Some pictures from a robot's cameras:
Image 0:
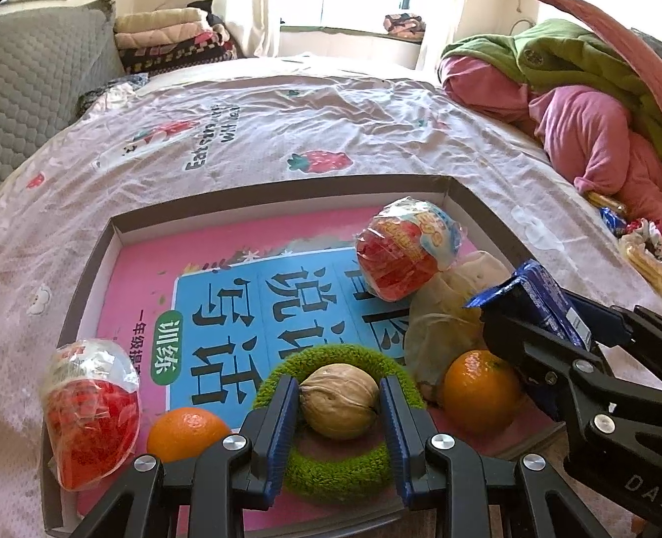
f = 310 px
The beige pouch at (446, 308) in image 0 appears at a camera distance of 14.6 centimetres.
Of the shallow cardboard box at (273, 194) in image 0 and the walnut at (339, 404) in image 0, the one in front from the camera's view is the walnut.
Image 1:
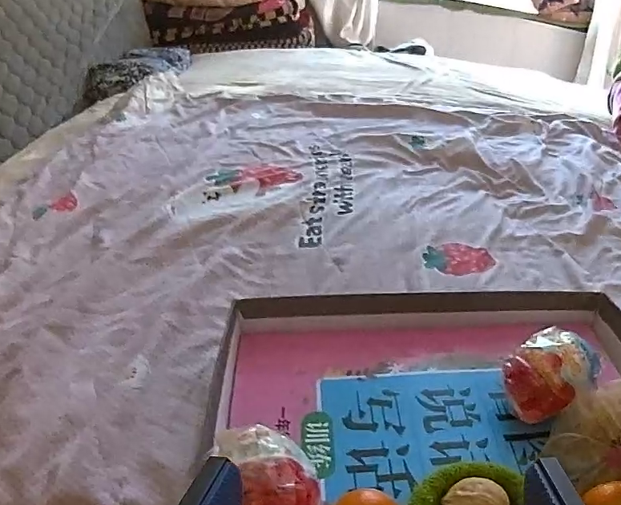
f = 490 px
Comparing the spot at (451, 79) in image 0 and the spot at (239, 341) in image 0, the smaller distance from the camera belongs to the spot at (239, 341) in image 0.
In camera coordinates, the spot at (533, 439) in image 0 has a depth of 11.8 centimetres.
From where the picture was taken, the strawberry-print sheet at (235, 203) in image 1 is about 54.5 centimetres away.
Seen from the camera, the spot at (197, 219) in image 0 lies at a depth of 22.5 centimetres.
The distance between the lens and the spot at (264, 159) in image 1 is 65.5 centimetres.
